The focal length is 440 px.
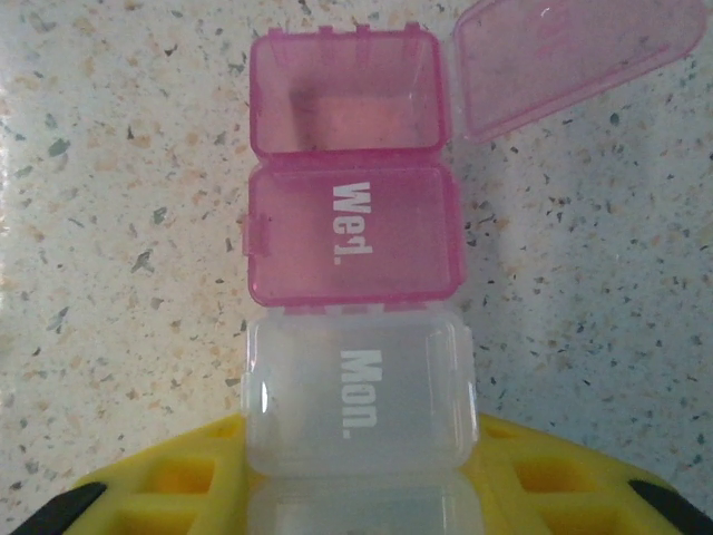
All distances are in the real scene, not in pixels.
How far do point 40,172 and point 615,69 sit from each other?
150 millimetres

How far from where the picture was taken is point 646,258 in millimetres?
127

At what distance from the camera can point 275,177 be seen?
0.084 metres

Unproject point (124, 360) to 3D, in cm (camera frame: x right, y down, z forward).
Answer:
(-5.8, 2.2, 10.7)

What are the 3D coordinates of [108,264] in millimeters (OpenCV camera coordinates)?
(-60, -2, 104)

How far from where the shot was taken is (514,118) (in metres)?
0.117

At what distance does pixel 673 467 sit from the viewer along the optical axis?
135 millimetres

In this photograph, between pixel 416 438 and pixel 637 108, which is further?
pixel 637 108

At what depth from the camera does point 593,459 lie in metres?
0.069

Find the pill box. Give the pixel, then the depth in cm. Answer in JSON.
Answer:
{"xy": [351, 240], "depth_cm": 8.2}

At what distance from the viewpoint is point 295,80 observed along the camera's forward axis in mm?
96

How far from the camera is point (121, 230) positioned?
0.104 metres

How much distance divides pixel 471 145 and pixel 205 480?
9.8 cm

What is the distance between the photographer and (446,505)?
0.240ft

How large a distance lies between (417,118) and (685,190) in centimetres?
8.9

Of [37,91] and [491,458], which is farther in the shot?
[37,91]

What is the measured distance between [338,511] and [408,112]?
0.083 m

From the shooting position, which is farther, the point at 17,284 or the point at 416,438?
the point at 17,284
